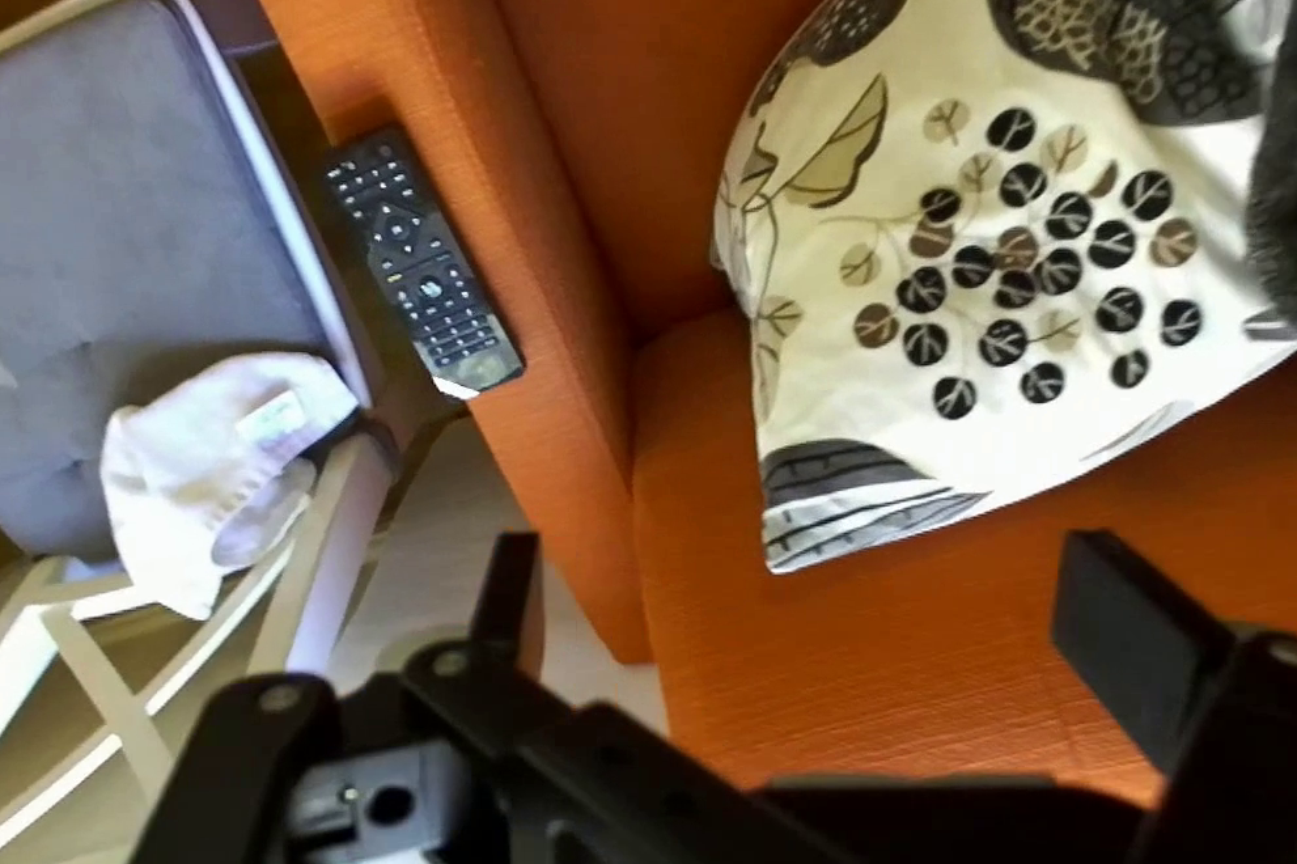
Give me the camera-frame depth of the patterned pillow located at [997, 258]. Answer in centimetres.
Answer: 43 cm.
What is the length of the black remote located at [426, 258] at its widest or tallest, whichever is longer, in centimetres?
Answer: 16 cm.
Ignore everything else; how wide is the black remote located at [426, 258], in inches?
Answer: 2 in.
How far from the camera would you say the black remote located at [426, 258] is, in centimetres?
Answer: 54 cm.
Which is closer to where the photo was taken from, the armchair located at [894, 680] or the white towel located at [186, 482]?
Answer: The armchair.
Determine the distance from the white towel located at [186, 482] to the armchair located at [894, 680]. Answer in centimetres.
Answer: 57 cm.
